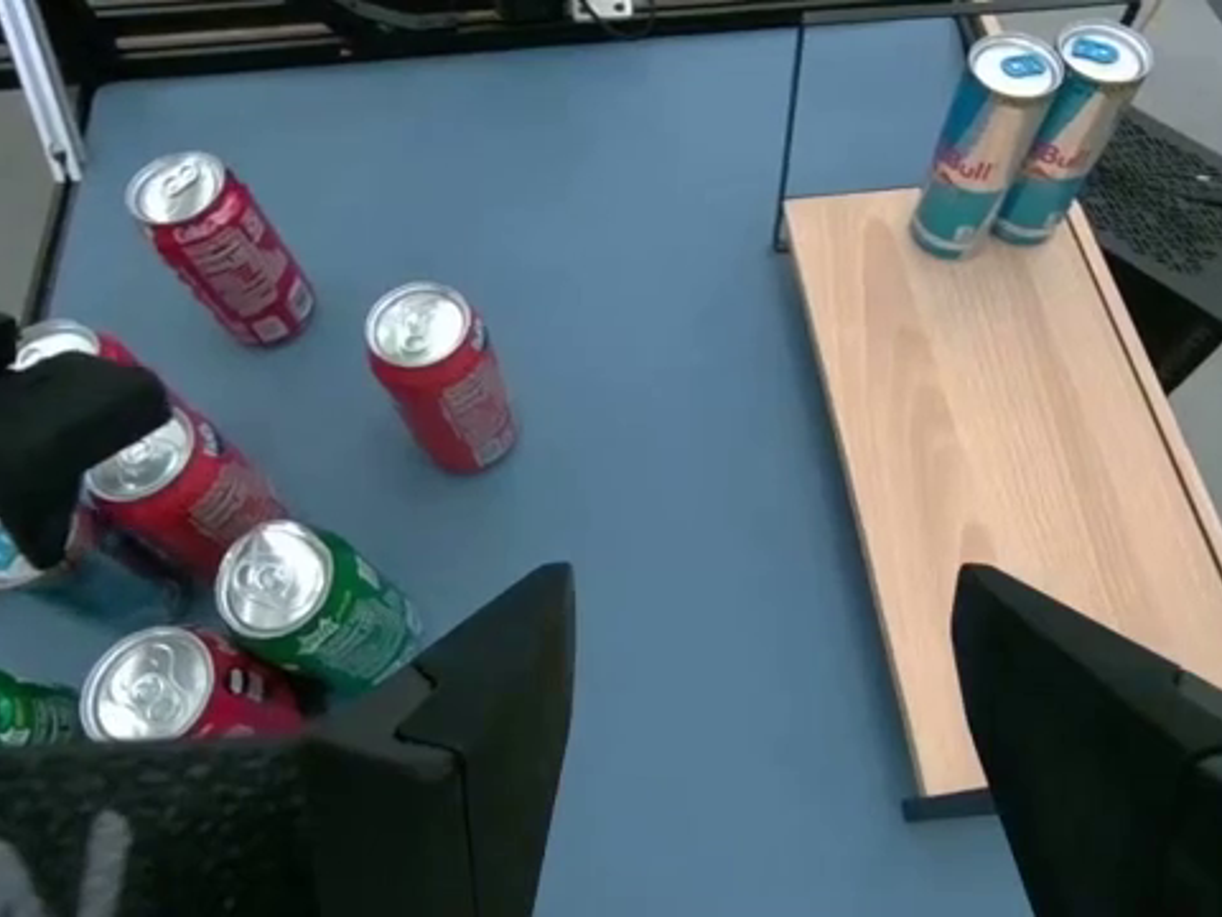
If I flick the red can near column 192, row 205 sideways toward whichever left-or-right border of the image is closest, does it go right or left?
left
If you push the red can near column 192, row 205 toward the centre of the photo, on which side of it are you, left or right?
left
Suppose the image is mirrored top-to-bottom; is the red can near column 192, row 205 then positioned higher in it than the green can near column 316, row 612?
no
If something struck the green can near column 316, row 612 on its left as seen in the photo, would the green can near column 316, row 612 move toward the edge or the middle of the frame?
the middle
